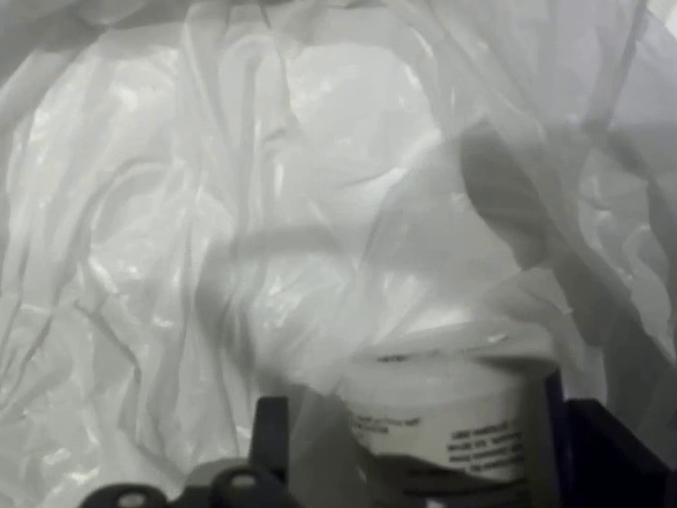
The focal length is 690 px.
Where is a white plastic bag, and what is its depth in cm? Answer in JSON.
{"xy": [78, 211], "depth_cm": 17.3}
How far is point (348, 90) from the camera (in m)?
0.165
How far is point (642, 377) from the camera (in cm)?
16.3
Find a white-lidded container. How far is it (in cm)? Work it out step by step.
Pixel: (450, 392)
Edge pixels: (361, 474), (568, 446)
Span in the image = √((568 − 361)² + (474 − 446)²) = 209 px
Real span ≈ 4.1 cm
Distance from the camera = focal length × real span ÷ span in the image = 690 × 4.1 ÷ 209 = 13.5 cm
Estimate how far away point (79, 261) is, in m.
0.175
